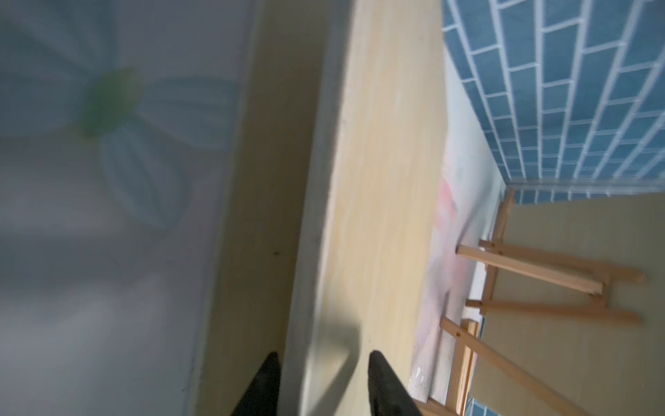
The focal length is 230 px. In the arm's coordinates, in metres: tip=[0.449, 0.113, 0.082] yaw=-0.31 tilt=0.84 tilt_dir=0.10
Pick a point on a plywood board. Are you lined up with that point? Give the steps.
Plywood board: at (379, 292)
Going straight down, the gripper lands at: (325, 355)
Error right in the picture ≈ 0.037 m
Error up in the picture ≈ 0.013 m
Picture right, in the arm's axes = (cos(yaw), sin(yaw)) = (cos(-0.31), sin(-0.31)) = (0.952, -0.305)
Picture up, in the arm's axes = (-sin(yaw), cos(yaw)) = (0.305, 0.952)
Move = error right × picture right + error up × picture up = 0.037 × (0.952, -0.305) + 0.013 × (0.305, 0.952) = (0.039, 0.001) m
Goal = tip + move = (0.449, 0.113) + (0.039, 0.001) = (0.488, 0.114) m
Distance to move = √(0.039² + 0.001²) = 0.039 m
Lined up (within 0.02 m)? 0.039 ≥ 0.02, so no
